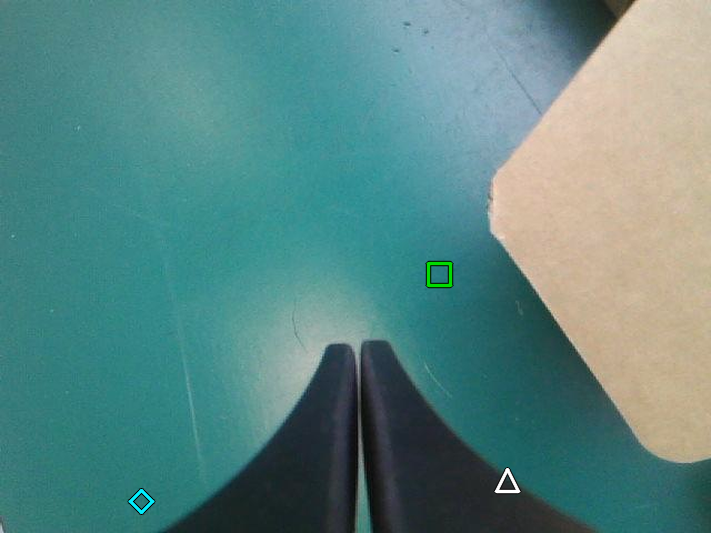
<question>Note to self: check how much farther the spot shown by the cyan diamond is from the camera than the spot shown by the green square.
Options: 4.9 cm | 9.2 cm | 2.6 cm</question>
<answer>4.9 cm</answer>
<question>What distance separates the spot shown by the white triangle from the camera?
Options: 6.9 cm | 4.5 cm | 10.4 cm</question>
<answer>6.9 cm</answer>
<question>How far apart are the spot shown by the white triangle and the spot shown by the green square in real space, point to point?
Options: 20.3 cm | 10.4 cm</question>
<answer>20.3 cm</answer>
